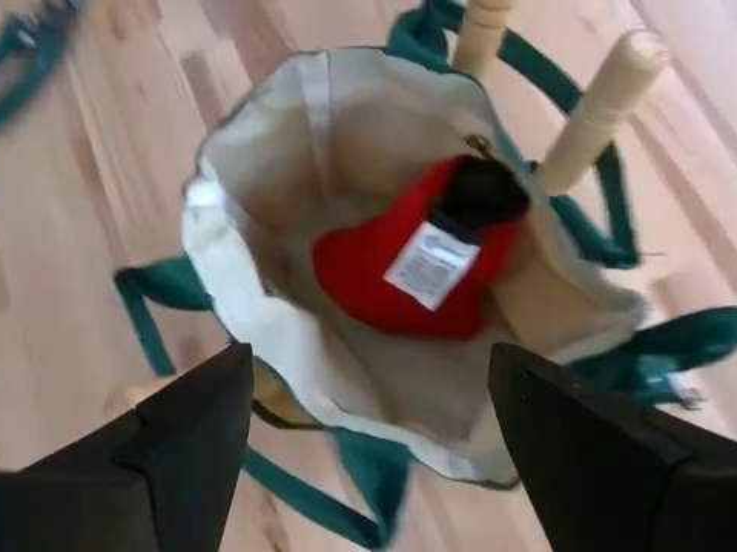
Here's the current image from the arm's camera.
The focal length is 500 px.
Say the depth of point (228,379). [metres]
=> 0.083 m
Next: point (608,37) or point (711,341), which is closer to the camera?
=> point (711,341)
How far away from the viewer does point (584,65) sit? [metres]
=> 0.351 m
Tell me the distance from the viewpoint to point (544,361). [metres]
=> 0.096 m
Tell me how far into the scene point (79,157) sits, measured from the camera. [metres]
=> 0.365 m
